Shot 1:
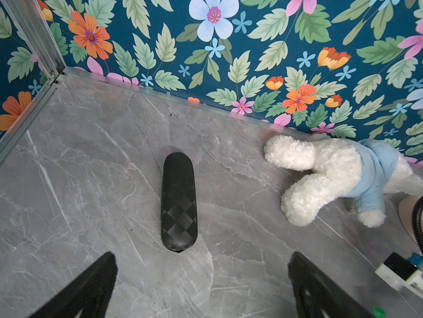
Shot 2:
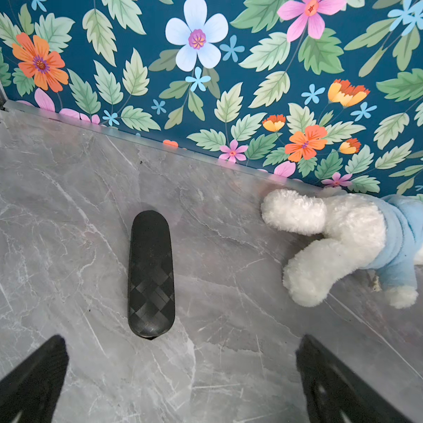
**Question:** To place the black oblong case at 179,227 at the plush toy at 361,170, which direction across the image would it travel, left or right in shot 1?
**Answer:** Right

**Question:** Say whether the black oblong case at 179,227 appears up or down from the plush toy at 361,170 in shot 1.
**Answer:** Down

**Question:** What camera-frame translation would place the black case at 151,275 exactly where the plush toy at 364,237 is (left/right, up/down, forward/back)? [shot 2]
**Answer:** Right 31.2 centimetres, then up 4.2 centimetres, then forward 3.9 centimetres

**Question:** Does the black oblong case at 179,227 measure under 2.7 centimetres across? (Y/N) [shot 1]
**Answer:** N

